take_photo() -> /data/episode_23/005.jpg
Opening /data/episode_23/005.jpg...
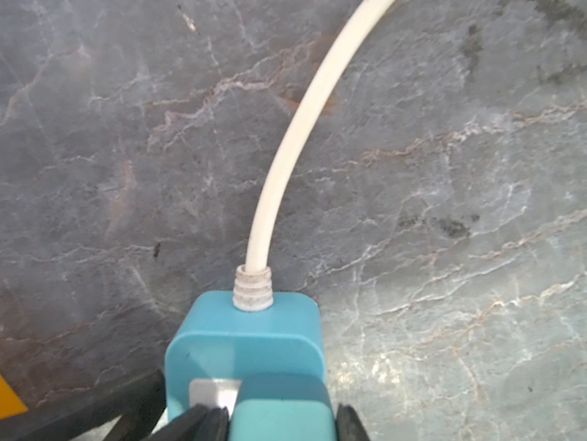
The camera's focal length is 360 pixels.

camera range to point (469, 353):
13.9 cm.
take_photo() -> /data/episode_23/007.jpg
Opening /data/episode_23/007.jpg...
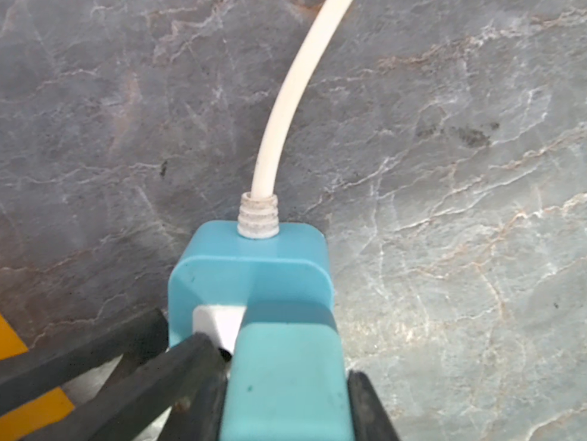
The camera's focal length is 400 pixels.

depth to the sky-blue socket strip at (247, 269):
11.7 cm.
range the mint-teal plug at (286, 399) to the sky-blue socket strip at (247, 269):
4.1 cm.
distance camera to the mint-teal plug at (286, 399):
8.3 cm.
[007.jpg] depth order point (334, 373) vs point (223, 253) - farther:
Point (223, 253).
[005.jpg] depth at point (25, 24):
11.8 cm.
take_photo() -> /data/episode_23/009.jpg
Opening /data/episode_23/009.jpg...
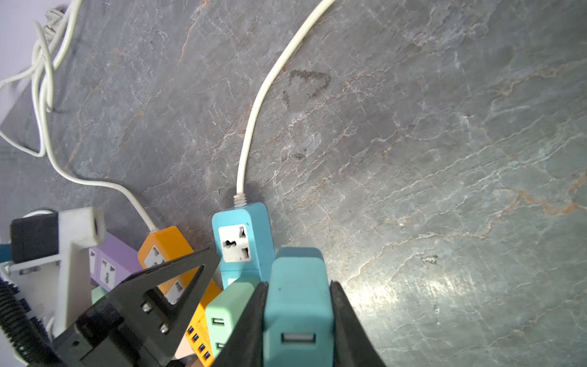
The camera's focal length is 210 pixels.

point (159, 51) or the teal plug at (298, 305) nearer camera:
The teal plug at (298, 305).
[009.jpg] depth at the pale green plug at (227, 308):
15.4 cm.
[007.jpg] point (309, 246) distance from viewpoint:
12.8 cm.
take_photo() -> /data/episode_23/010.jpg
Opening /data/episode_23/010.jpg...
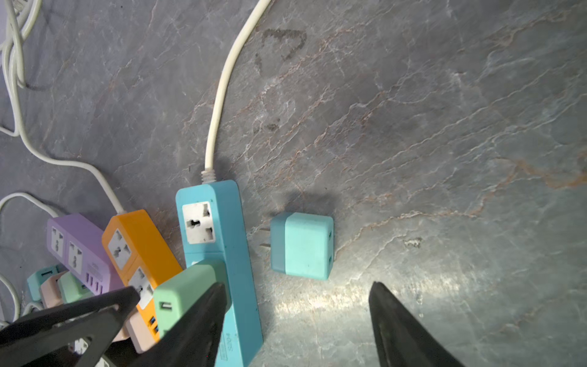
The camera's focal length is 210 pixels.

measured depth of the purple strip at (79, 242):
26.7 cm.
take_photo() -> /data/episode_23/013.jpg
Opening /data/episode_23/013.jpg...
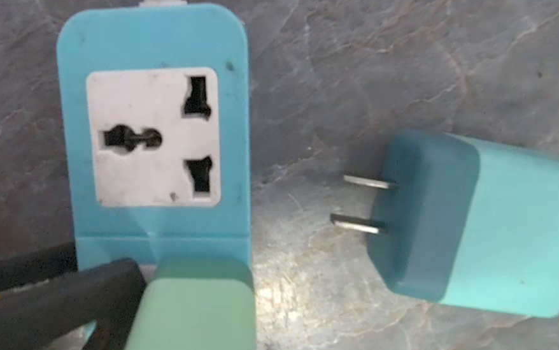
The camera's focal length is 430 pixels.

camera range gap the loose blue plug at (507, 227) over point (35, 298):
3.7 cm.
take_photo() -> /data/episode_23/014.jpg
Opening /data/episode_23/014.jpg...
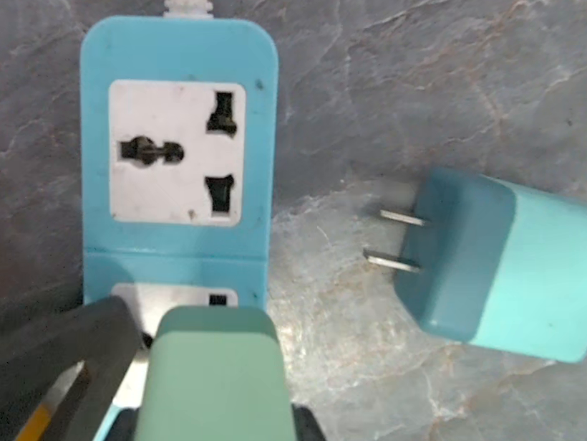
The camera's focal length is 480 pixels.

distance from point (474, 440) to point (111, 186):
14.6 cm.
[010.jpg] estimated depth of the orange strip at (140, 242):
22.9 cm.
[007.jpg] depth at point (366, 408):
8.4 cm.
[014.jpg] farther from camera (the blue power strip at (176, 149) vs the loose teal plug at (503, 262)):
The loose teal plug.
